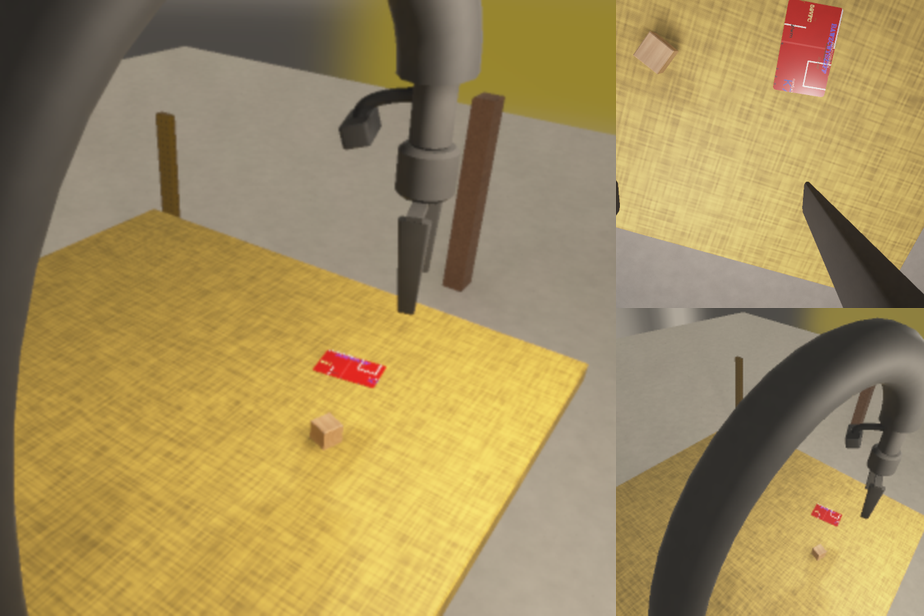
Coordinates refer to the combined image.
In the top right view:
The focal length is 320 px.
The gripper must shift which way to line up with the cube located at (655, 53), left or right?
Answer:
Pretty sure it's left.
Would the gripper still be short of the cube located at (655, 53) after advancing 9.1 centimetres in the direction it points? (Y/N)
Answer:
Y.
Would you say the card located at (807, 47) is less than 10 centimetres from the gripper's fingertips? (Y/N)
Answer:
N.
